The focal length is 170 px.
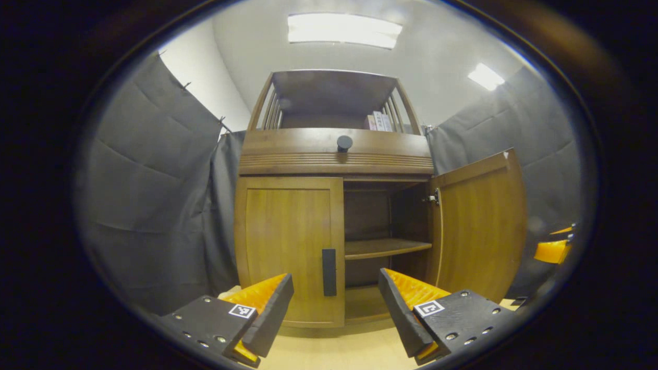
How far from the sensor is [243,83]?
205.1 centimetres

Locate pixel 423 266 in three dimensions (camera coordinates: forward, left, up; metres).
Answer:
(0.436, -0.321, -0.310)

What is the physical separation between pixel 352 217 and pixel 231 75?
3.052 metres

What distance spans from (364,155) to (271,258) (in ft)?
1.392

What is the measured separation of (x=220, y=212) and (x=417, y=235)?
1337mm

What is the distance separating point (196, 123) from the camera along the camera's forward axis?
1021 millimetres

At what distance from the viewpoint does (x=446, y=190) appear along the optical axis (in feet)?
1.325

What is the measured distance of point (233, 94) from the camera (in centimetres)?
194.8

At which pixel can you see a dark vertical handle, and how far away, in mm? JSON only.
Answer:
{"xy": [329, 271], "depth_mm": 379}

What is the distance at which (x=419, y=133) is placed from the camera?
0.539 metres

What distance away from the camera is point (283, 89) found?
27.68 inches

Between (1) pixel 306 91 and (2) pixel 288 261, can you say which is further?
(1) pixel 306 91

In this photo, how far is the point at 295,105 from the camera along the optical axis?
2.713 ft

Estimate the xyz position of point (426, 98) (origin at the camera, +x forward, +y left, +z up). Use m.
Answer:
(1.768, -1.385, 1.410)

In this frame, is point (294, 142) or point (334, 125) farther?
point (334, 125)

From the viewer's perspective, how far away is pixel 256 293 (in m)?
0.101

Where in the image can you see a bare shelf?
[387,246]

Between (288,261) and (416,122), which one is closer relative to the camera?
(288,261)

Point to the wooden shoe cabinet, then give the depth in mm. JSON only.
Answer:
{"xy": [334, 155], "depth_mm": 475}

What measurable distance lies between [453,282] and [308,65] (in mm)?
2896
